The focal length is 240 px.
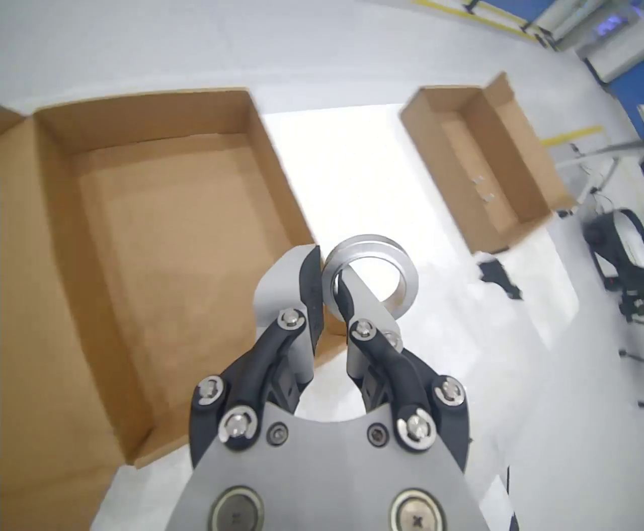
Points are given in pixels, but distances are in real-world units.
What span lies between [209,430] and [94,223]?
308 millimetres

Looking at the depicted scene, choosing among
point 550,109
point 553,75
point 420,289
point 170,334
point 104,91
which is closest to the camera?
point 170,334

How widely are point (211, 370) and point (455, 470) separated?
0.27 meters

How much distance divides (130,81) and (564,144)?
11.730ft

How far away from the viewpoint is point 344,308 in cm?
11.7

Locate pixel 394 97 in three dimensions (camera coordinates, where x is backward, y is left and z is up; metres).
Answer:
(-1.524, -0.532, 1.083)

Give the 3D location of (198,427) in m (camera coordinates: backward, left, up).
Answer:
(-0.065, 0.032, -0.045)

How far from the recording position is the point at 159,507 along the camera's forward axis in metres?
0.22

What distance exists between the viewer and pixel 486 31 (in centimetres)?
248.3

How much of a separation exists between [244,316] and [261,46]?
1541 mm

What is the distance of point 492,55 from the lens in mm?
2316

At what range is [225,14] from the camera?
119.1 centimetres

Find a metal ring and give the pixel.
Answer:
[409, 284]

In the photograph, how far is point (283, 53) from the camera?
4.130 feet

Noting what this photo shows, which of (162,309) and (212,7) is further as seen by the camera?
(212,7)

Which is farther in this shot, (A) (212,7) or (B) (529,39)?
(B) (529,39)

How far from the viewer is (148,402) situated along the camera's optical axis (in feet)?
0.77

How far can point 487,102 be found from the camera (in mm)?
523
